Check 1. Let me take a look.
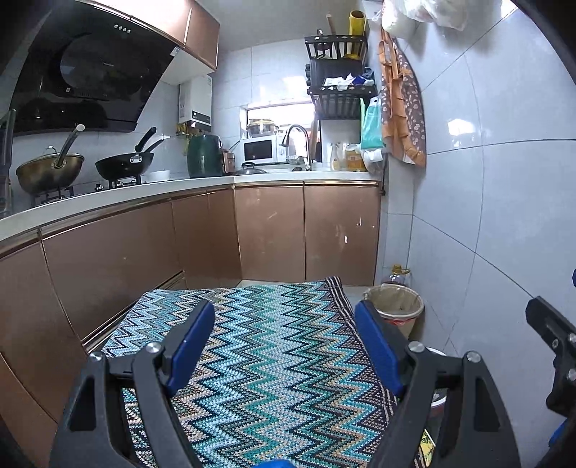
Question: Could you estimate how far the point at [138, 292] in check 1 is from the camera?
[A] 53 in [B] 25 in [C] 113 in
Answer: [B] 25 in

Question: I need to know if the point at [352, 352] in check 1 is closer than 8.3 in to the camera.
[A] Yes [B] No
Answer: [B] No

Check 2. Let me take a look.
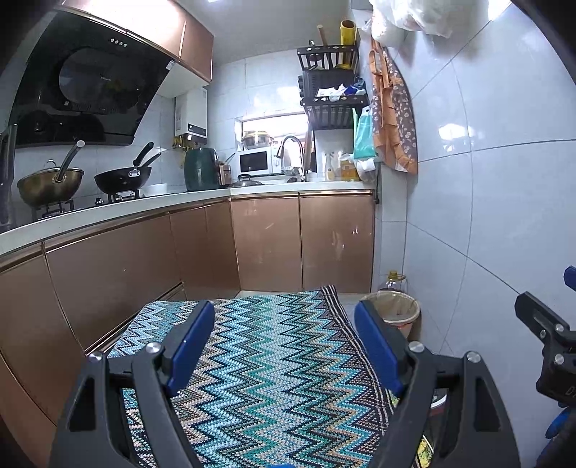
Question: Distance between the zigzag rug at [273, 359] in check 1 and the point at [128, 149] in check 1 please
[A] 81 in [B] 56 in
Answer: [B] 56 in

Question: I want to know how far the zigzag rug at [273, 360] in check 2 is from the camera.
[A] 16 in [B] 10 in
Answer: [A] 16 in

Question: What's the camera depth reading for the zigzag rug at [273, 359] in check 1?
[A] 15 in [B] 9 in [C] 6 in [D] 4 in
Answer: [A] 15 in

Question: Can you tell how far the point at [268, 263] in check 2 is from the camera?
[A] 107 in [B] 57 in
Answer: [B] 57 in

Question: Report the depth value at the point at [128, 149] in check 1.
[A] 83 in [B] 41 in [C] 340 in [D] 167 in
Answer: [B] 41 in

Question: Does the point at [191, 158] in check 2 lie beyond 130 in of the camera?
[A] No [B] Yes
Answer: [A] No

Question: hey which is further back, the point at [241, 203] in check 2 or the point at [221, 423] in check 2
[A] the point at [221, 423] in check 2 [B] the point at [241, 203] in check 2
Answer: [B] the point at [241, 203] in check 2

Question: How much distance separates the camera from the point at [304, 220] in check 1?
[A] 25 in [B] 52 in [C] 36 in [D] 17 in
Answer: [B] 52 in

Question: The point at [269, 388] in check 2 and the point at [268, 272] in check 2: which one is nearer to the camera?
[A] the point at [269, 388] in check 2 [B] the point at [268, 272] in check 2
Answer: [A] the point at [269, 388] in check 2

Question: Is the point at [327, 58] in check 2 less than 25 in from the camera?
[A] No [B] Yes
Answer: [A] No

